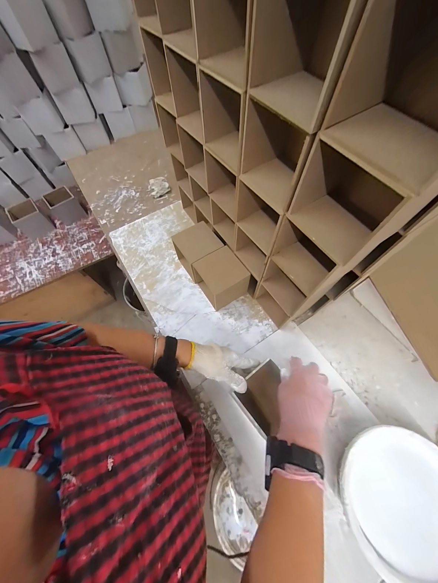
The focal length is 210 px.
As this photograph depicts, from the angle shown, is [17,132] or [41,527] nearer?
[41,527]

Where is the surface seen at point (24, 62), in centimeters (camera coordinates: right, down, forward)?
(-64.5, -76.2, 69.4)

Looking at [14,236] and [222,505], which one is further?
[14,236]

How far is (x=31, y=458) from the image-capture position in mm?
149

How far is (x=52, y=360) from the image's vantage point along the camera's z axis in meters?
0.202

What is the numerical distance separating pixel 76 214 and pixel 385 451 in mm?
1477

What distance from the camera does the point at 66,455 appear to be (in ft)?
0.500

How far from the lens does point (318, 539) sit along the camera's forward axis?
225 millimetres

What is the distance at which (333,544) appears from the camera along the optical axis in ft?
1.287

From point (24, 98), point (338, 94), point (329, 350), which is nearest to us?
point (338, 94)

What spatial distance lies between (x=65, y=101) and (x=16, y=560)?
121.6cm

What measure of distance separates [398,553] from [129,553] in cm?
46.8

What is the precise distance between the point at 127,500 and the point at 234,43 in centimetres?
56.4

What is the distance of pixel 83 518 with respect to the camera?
0.142 m

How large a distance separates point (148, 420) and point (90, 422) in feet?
0.208

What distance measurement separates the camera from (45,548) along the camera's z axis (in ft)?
0.442

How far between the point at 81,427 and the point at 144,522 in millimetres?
90

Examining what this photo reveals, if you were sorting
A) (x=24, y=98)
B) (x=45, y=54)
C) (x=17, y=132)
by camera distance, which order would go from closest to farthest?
(x=45, y=54) < (x=24, y=98) < (x=17, y=132)

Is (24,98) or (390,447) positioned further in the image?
(24,98)

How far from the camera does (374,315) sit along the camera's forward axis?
1.945 ft

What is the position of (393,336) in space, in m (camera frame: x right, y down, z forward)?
(0.472, 0.122, 0.564)

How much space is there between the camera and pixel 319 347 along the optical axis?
56.0 centimetres

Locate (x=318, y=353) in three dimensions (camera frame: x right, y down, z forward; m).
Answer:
(0.263, 0.163, 0.550)
